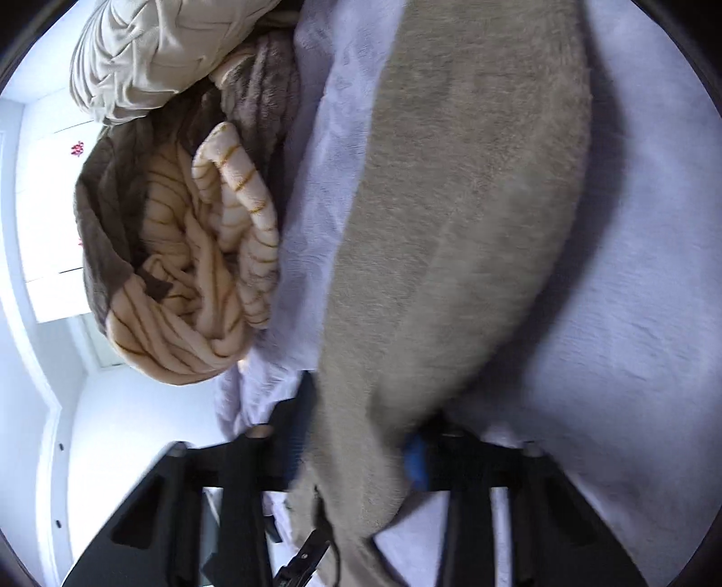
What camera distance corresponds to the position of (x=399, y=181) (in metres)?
0.102

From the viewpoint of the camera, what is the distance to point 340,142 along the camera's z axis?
13.6 centimetres

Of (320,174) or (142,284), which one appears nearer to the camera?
(320,174)

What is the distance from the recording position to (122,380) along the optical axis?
2156 mm

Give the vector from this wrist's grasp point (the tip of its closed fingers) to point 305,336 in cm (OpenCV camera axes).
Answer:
(-4.1, -1.3, 9.1)

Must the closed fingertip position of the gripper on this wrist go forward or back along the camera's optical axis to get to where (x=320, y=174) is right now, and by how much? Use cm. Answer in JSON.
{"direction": "forward", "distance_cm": 2.5}

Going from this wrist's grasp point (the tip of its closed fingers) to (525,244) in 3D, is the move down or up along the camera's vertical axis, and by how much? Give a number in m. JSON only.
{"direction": "up", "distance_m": 0.053}

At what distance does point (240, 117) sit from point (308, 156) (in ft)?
0.193

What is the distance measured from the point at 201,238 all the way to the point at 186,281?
4.3 cm

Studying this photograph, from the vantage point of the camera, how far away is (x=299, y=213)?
7.06 inches

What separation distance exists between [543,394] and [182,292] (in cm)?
27.0

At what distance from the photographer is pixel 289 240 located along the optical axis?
0.649 ft

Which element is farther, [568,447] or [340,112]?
[340,112]

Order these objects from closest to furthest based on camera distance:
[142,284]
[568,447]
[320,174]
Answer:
[568,447], [320,174], [142,284]

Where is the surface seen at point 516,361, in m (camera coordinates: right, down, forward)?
(0.059, 0.020, 0.088)

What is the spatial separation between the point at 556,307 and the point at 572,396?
31 millimetres

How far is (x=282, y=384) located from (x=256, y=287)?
14.2cm

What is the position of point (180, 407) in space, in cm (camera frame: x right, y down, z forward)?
(-167.8, 95.9, 214.5)

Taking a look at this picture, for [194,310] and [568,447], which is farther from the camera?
[194,310]

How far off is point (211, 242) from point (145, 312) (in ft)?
0.290

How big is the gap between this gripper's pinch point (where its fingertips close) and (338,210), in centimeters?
9.6

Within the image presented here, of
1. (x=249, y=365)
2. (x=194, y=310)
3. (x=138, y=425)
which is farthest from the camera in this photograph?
(x=138, y=425)

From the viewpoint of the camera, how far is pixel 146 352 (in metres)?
0.193

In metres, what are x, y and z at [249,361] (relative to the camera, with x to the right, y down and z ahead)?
(-0.154, 0.078, 0.378)

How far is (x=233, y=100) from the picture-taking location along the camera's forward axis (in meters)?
0.138

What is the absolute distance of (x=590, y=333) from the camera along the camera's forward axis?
6.4 cm

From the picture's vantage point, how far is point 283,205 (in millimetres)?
192
